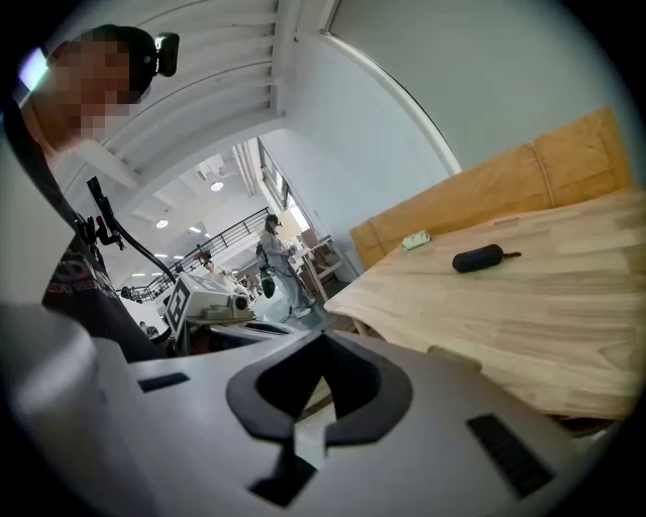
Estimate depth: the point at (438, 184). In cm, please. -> 64.8cm
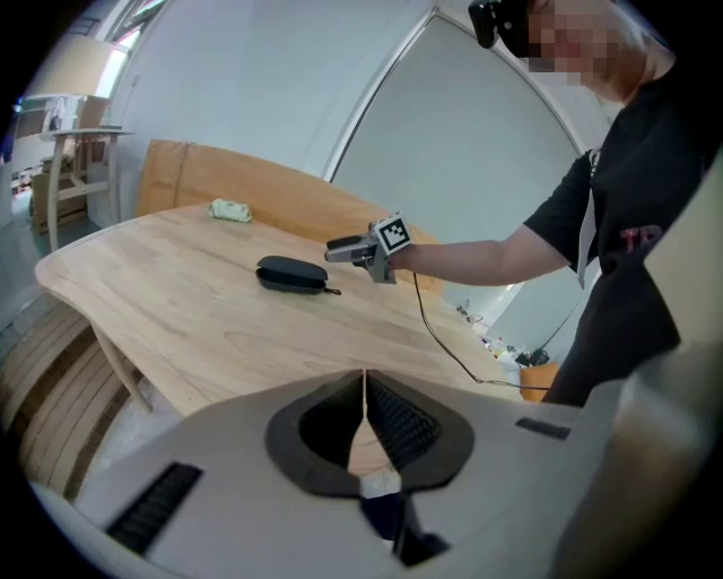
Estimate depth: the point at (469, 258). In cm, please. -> 32.2cm
